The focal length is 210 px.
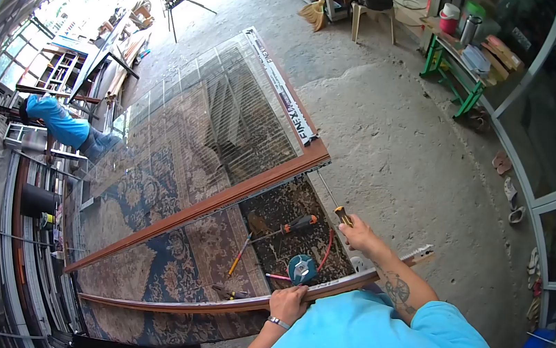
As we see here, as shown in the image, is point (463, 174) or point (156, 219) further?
point (463, 174)

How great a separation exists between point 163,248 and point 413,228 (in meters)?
1.391

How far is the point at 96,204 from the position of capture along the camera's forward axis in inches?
34.72

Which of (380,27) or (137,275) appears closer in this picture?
(137,275)

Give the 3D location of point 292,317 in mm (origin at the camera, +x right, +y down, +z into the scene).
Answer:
(33, 332, 412)

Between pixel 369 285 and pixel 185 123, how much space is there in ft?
3.013

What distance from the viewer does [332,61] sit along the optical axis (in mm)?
1668

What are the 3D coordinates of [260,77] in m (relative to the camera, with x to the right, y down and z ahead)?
(-0.070, -0.394, 0.805)

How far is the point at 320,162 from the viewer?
1.923ft

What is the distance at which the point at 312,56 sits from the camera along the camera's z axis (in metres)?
1.731

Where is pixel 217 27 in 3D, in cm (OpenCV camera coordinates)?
(-86.9, -208.5, 242.0)

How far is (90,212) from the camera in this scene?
34.64 inches

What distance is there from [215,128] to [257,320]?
26.52 inches

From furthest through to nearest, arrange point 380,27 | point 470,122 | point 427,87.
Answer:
1. point 380,27
2. point 427,87
3. point 470,122

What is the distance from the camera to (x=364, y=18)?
1.778 metres

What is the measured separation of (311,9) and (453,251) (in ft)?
8.658

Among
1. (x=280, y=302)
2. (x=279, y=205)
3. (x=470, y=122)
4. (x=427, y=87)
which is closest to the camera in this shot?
(x=280, y=302)

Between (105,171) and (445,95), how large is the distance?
8.132 ft

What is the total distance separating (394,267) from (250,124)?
0.635 meters

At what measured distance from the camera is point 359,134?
4.645ft

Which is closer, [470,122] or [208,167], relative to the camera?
[208,167]

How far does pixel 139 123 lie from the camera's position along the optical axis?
98.4cm

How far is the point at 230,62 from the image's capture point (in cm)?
88.0
